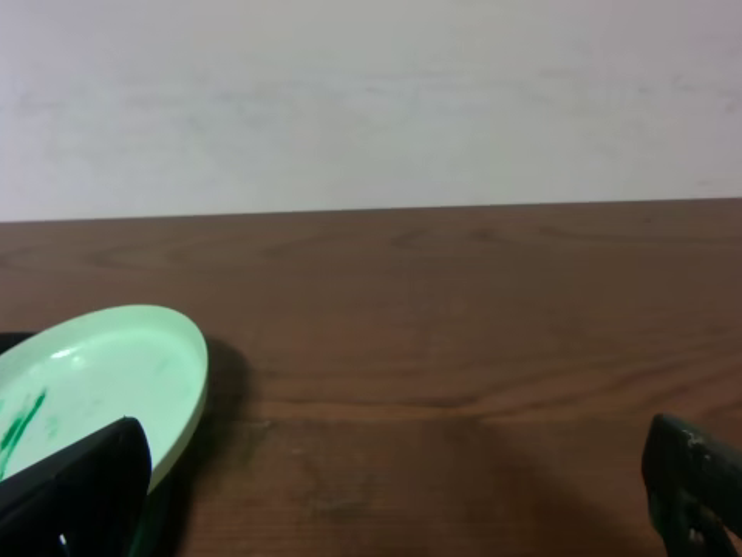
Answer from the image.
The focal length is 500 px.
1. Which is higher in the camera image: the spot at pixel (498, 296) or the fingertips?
the spot at pixel (498, 296)
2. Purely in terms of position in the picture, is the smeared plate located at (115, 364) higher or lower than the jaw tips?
higher
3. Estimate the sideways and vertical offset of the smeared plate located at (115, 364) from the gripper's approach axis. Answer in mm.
195 left and 133 down
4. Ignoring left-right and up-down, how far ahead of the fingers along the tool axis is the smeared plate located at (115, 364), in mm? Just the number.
224
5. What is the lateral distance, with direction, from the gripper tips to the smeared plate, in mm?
195 left
